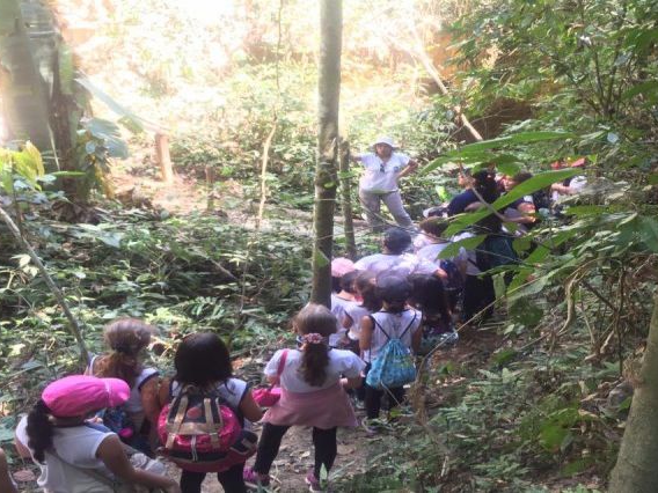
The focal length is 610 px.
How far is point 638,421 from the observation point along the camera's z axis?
147 centimetres

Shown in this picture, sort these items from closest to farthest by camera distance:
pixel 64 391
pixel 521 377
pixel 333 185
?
pixel 64 391
pixel 521 377
pixel 333 185

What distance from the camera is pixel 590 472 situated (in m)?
2.70

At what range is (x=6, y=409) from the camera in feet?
14.6

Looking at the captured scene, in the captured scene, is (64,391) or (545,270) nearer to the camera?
(545,270)

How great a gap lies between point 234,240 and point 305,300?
1474 mm

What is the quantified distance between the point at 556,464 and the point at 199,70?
1423 centimetres

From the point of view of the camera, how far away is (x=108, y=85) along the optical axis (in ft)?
47.5

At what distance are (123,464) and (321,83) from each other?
116 inches

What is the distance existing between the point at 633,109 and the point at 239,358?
3952 mm

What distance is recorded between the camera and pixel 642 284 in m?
2.76

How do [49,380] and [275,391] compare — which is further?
[49,380]

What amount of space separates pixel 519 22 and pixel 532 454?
236 centimetres

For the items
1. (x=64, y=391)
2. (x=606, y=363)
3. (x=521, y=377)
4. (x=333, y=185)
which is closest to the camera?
(x=64, y=391)

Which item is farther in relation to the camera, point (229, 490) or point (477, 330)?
point (477, 330)

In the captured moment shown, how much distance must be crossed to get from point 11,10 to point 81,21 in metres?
9.61

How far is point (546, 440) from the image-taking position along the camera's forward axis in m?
2.08

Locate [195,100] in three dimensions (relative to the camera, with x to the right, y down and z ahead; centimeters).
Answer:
(-319, -349, 1439)

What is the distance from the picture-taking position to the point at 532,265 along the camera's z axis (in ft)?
6.48

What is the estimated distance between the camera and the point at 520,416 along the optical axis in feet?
11.0

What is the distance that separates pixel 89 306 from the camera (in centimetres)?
592

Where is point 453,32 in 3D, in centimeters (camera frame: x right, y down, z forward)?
(86, -148, 422)

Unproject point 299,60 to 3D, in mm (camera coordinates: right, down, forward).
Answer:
(-790, -4956, 16144)
